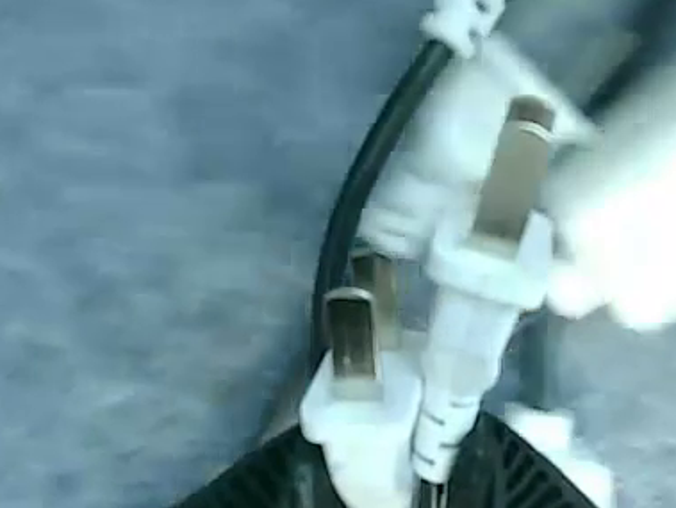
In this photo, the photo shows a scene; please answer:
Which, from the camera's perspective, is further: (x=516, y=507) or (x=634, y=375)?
(x=634, y=375)

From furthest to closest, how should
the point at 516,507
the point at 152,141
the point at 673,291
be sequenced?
the point at 152,141
the point at 673,291
the point at 516,507

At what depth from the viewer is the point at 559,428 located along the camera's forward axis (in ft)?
0.50

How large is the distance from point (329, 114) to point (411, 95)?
3.2 cm

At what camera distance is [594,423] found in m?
0.16

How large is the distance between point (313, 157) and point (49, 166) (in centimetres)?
4.9

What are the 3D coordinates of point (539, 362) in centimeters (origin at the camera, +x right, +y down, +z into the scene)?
(4.1, 2.2, 15.8)

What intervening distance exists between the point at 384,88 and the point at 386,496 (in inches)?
2.90

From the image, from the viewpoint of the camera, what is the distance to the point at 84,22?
0.498ft

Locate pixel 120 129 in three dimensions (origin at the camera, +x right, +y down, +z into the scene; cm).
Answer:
(-4.0, -2.3, 15.6)

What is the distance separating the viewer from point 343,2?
146 millimetres

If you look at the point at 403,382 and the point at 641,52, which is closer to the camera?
the point at 403,382

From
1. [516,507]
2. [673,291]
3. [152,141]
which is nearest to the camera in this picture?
[516,507]

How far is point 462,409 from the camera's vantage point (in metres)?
0.11

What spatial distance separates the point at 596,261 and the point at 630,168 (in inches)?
0.62

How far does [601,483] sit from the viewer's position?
0.500ft

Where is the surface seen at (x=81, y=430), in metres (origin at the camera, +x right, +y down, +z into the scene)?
(-0.053, 0.037, 0.172)

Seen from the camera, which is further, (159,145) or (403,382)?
(159,145)

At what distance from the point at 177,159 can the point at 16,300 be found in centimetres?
4.4

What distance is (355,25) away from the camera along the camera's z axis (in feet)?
0.48

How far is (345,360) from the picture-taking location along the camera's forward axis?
0.11m

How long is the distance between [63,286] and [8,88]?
0.04 meters

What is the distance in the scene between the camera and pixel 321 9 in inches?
5.79
